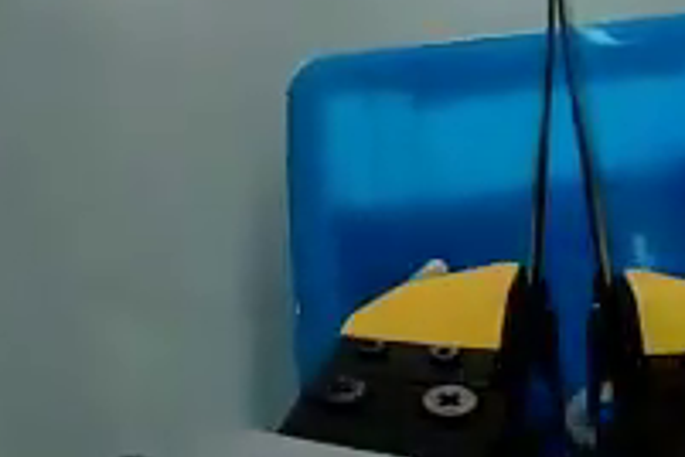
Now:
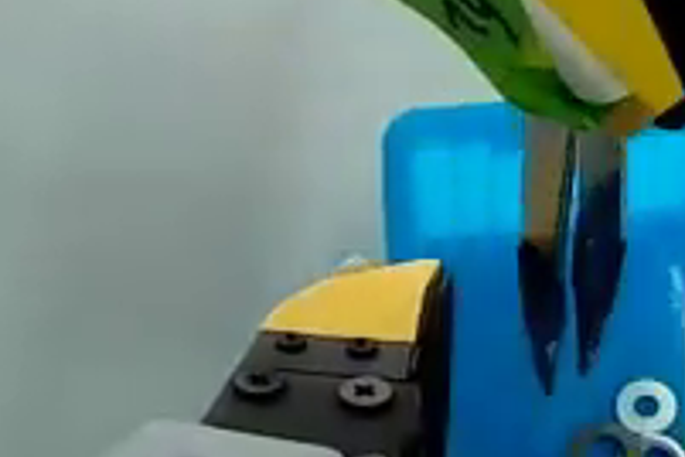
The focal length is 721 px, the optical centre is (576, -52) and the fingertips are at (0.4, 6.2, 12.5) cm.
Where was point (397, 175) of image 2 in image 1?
[306, 128]
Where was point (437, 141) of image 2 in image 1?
[351, 90]
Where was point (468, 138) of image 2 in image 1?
[385, 86]
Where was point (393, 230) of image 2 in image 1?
[299, 185]
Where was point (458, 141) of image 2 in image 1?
[374, 90]
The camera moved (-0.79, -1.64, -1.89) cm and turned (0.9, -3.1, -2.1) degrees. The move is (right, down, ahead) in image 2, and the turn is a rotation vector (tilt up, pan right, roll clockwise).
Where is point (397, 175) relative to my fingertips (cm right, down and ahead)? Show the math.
In image 1: (306, 128)
Lens distortion: too large to triangulate
Depth by eye ≈ 16.1 cm
Right of the camera ≈ -4.3 cm
Down from the camera ≈ 5.4 cm
From the fingertips = (right, down, depth) - fingertips = (-4.3, 5.4, 16.1) - (0.4, 6.2, 12.5) = (-4.7, -0.8, 3.6) cm
Between the fingers? no
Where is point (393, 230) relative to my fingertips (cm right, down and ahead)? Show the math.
In image 1: (299, 185)
Lens distortion: too large to triangulate
Depth by eye ≈ 15.1 cm
Right of the camera ≈ -4.2 cm
Down from the camera ≈ 6.4 cm
From the fingertips = (right, down, depth) - fingertips = (-4.2, 6.4, 15.1) - (0.4, 6.2, 12.5) = (-4.6, 0.2, 2.6) cm
Between the fingers? no
